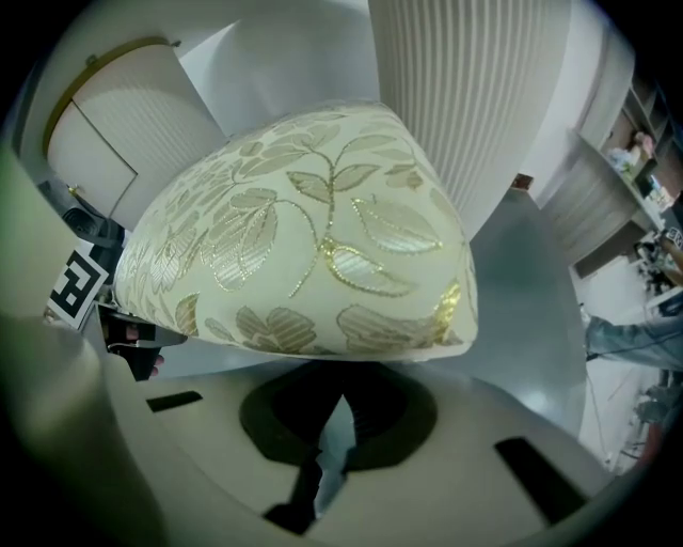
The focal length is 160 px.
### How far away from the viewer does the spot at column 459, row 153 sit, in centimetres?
15.7 cm

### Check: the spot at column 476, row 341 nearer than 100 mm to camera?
no

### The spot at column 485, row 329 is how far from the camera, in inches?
13.3 in

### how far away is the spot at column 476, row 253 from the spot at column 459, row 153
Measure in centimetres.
38.9 cm

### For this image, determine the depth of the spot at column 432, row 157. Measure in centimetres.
17.8 cm

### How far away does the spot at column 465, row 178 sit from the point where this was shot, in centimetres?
18.4 cm

